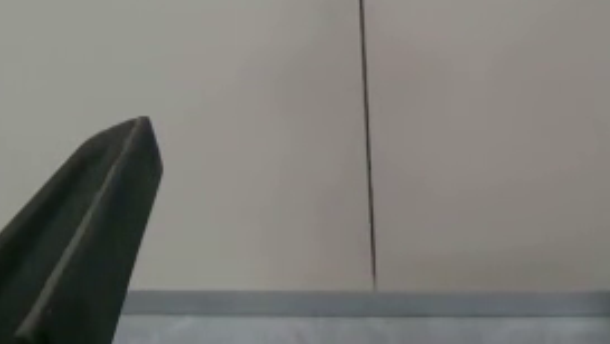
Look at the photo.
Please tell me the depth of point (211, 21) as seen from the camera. I'd estimate 0.58 meters.
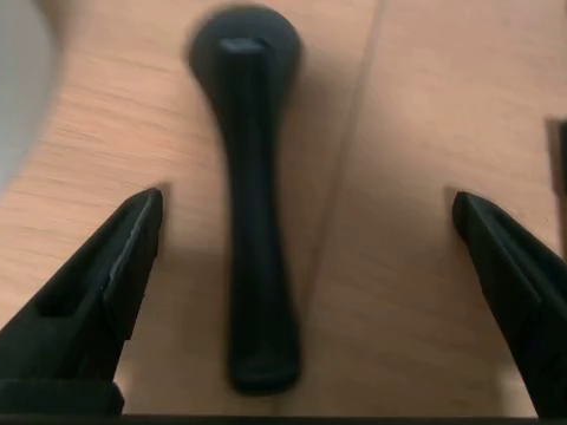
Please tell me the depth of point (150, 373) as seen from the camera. I'd estimate 0.12 meters.
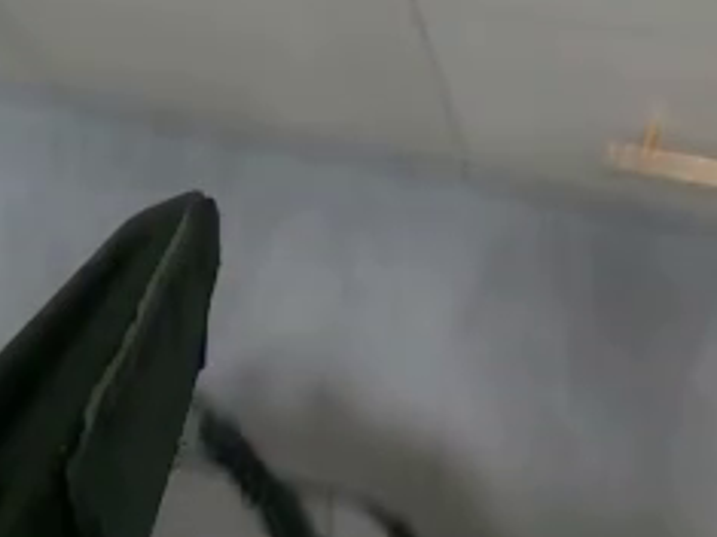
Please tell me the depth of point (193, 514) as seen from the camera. I'd estimate 0.85 meters.
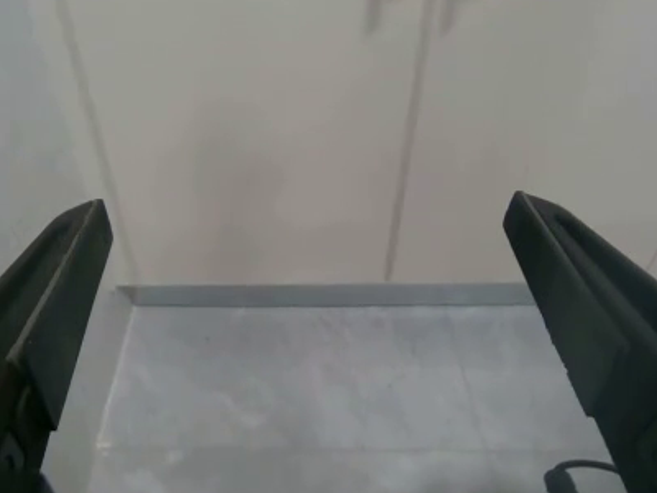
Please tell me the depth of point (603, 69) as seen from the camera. I'd estimate 0.66 meters.
